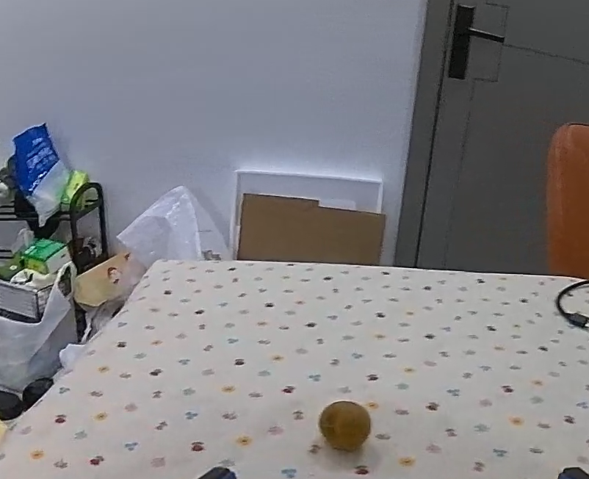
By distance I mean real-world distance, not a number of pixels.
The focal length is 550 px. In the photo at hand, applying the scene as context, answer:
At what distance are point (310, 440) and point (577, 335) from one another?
0.26m

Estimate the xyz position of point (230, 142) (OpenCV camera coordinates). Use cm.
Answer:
(-20.5, -30.9, 170.5)

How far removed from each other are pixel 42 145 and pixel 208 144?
22.20 inches

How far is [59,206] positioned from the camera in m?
1.64

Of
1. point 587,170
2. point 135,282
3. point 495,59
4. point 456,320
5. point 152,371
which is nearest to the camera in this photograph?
point 152,371

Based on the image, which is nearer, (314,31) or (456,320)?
(456,320)

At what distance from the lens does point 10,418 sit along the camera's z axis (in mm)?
1369

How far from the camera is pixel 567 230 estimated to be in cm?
54.1

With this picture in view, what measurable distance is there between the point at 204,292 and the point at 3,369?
137.4cm

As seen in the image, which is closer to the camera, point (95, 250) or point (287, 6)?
point (287, 6)

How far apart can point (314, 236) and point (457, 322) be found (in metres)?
1.28

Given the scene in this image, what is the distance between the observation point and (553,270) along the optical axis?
1.764ft

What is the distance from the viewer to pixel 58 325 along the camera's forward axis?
4.993 ft

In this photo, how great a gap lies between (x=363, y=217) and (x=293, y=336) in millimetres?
1294

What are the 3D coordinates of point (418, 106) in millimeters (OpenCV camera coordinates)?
(356, -408, 1590)

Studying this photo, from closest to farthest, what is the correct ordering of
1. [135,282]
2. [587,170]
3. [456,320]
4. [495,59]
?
[456,320] < [587,170] < [495,59] < [135,282]

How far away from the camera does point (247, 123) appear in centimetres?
168.3

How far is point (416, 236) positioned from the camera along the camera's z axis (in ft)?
5.63

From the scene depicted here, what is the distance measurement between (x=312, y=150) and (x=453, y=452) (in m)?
1.47

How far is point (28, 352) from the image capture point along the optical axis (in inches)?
57.59

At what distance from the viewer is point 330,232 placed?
1678 millimetres

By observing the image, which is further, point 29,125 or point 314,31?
point 29,125

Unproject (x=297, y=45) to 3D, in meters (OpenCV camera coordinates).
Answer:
(-0.009, -0.592, 1.593)
